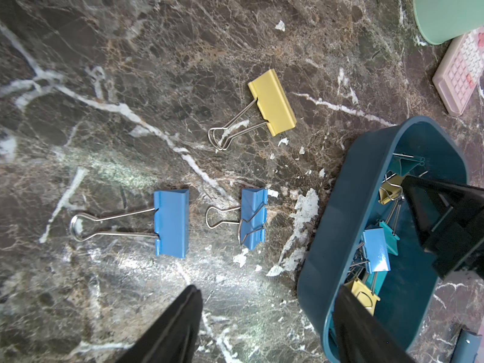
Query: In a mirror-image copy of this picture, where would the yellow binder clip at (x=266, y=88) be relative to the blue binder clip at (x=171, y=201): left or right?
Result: left
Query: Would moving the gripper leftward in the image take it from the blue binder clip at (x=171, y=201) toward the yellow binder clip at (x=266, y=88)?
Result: no
